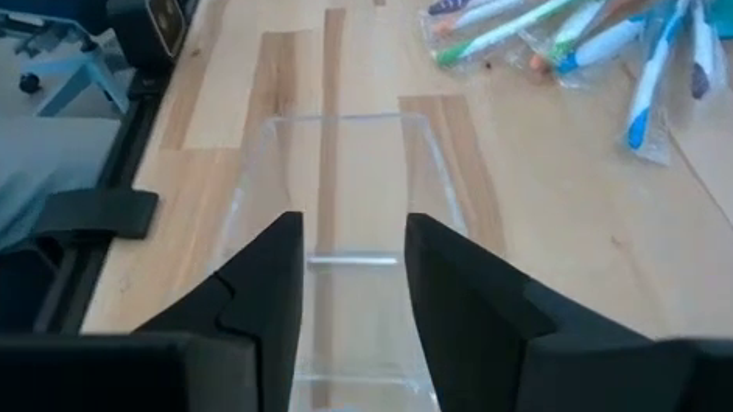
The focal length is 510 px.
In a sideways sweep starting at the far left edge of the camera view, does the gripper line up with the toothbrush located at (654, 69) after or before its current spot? After
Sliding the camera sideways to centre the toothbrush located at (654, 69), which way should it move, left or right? Right
